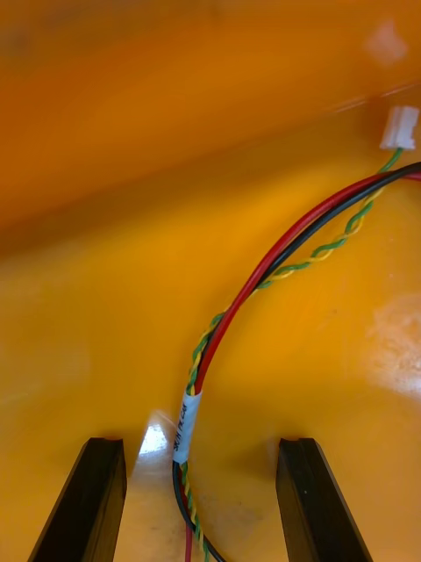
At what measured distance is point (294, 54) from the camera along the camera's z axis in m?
0.07

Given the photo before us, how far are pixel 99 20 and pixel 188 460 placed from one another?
0.12 meters

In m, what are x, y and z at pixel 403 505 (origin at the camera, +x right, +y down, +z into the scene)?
(0.064, 0.071, 0.108)

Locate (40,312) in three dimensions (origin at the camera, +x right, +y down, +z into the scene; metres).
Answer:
(-0.043, 0.008, 0.091)

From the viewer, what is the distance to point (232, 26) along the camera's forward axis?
0.239ft

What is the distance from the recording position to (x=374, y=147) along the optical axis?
0.08 m

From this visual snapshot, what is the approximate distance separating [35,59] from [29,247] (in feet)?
0.14

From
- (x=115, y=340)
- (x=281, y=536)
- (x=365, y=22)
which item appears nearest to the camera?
(x=365, y=22)

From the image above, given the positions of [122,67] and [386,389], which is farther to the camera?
[386,389]

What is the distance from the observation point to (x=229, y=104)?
77 millimetres

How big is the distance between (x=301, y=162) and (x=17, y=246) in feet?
0.24

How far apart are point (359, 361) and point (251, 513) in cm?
6.2

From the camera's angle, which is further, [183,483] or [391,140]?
[183,483]

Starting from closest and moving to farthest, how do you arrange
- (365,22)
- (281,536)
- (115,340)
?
(365,22)
(115,340)
(281,536)

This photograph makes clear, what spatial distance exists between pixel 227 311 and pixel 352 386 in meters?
0.04

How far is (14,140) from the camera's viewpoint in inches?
3.12

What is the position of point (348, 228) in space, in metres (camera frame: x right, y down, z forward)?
(0.035, -0.013, 0.083)

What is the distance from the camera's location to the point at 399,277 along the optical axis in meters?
0.09

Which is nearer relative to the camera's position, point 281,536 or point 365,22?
point 365,22

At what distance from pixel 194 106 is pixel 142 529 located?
0.417 feet

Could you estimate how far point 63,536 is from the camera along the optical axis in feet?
0.24

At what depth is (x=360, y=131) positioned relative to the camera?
78 mm

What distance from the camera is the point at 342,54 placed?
74mm
